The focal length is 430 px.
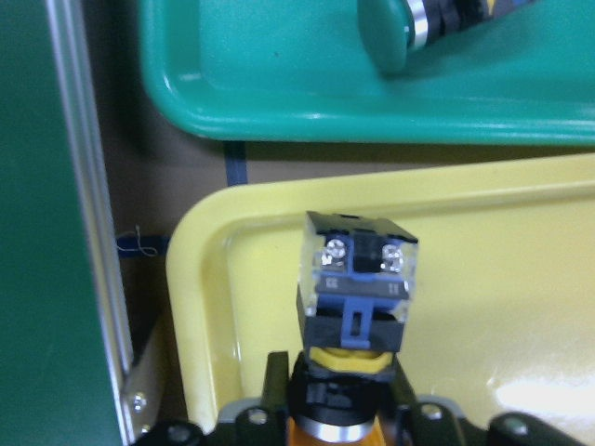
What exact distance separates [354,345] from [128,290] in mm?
136

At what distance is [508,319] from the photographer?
0.24m

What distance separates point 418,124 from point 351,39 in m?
0.05

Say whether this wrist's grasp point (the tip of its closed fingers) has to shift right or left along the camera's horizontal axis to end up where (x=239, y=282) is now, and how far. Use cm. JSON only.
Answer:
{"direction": "left", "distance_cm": 4.2}

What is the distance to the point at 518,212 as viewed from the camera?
228mm

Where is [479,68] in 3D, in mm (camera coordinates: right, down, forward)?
(87, -75, 209)

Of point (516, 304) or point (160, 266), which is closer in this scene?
point (160, 266)

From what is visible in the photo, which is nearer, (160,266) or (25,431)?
(25,431)

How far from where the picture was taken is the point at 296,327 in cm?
22.8

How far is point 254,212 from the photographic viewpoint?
18.4cm

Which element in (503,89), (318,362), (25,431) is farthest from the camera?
(503,89)

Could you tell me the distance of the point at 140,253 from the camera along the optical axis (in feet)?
0.70

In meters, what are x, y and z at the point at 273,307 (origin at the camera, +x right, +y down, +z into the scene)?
(-0.013, 0.044, 0.225)

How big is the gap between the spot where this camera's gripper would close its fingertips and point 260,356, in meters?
0.08

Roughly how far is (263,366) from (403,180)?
0.403ft

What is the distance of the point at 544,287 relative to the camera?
240 millimetres

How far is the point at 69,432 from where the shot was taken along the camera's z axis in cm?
15.4

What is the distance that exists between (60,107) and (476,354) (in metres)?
0.23

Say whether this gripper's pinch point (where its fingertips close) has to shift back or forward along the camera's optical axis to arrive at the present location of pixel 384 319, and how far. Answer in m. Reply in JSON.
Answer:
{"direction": "back", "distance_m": 0.033}

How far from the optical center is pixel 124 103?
0.20m

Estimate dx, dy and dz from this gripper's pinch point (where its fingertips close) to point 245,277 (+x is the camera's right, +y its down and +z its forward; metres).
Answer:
(-0.039, -0.030, 0.059)

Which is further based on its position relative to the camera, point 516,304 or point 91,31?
point 516,304

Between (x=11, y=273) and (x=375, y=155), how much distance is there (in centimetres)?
15.8

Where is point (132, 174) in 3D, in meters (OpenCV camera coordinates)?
(-0.079, -0.023, 0.205)

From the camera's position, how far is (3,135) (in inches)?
5.13

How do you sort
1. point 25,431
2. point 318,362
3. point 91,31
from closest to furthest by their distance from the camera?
point 318,362
point 25,431
point 91,31

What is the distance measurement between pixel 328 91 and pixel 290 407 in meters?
0.14
